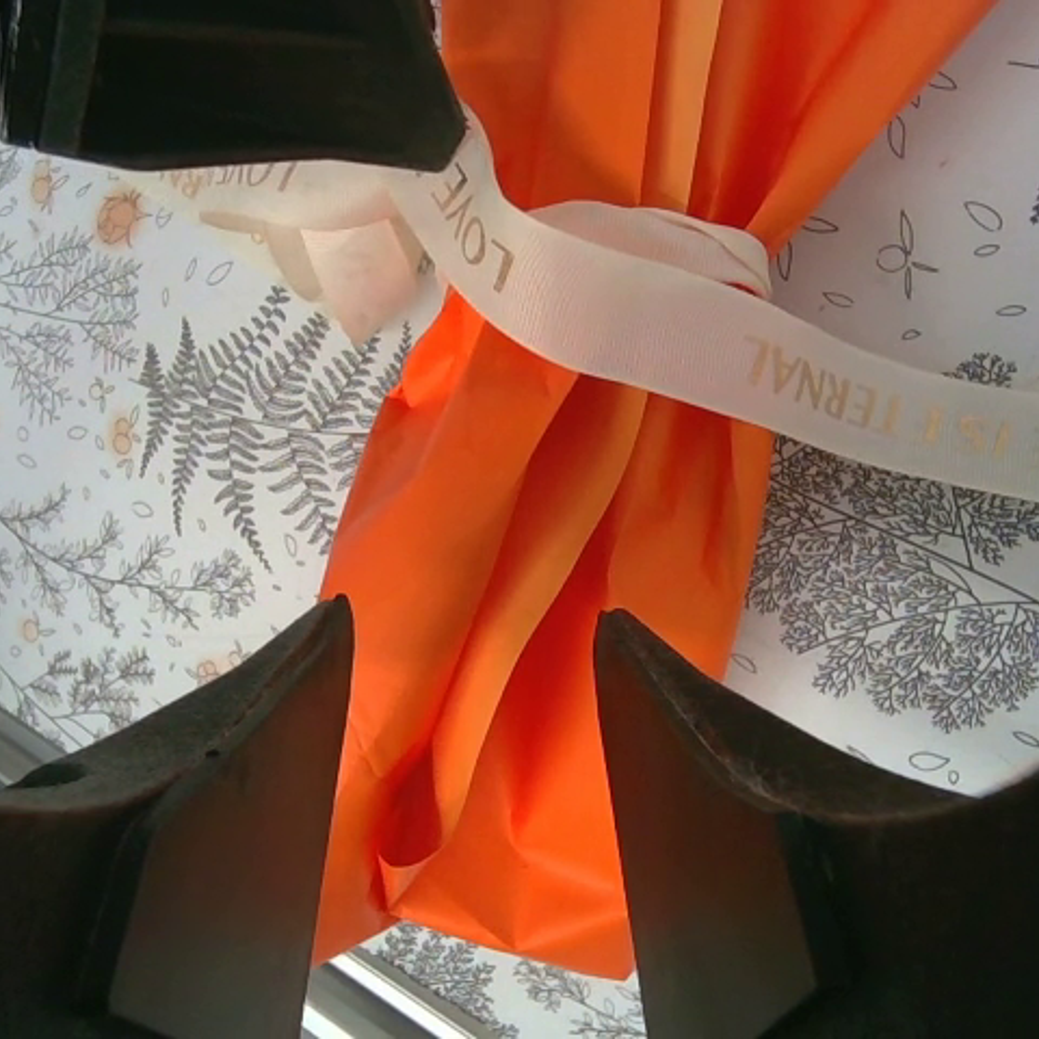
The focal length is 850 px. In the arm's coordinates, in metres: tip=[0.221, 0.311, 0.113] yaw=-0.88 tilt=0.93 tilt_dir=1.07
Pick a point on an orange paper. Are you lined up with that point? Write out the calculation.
Orange paper: at (531, 496)
Where the gripper would land, going straight down: (550, 602)
Error right in the picture ≈ -0.004 m
Error up in the picture ≈ 0.023 m
Picture right, in the arm's axes = (cos(yaw), sin(yaw)) = (cos(-0.88), sin(-0.88)) = (0.637, -0.771)
Picture up, in the arm's axes = (-sin(yaw), cos(yaw)) = (0.771, 0.637)
Move = error right · picture right + error up · picture up = -0.004 · (0.637, -0.771) + 0.023 · (0.771, 0.637) = (0.015, 0.018) m
New position = tip + move = (0.221, 0.311) + (0.015, 0.018) = (0.236, 0.329) m
Distance to move = √(0.015² + 0.018²) = 0.023 m
Lined up (within 0.02 m)? 0.023 ≥ 0.02, so no
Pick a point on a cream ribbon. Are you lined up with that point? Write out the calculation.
Cream ribbon: at (628, 297)
Where the gripper would land, going straight down: (550, 602)
Error right in the picture ≈ 0.019 m
Error up in the picture ≈ 0.062 m
Picture right, in the arm's axes = (cos(yaw), sin(yaw)) = (cos(-0.88), sin(-0.88)) = (0.637, -0.771)
Picture up, in the arm's axes = (-sin(yaw), cos(yaw)) = (0.771, 0.637)
Move = error right · picture right + error up · picture up = 0.019 · (0.637, -0.771) + 0.062 · (0.771, 0.637) = (0.060, 0.025) m
New position = tip + move = (0.221, 0.311) + (0.060, 0.025) = (0.281, 0.336) m
Distance to move = √(0.060² + 0.025²) = 0.065 m
Lined up (within 0.02 m)? 0.065 ≥ 0.02, so no
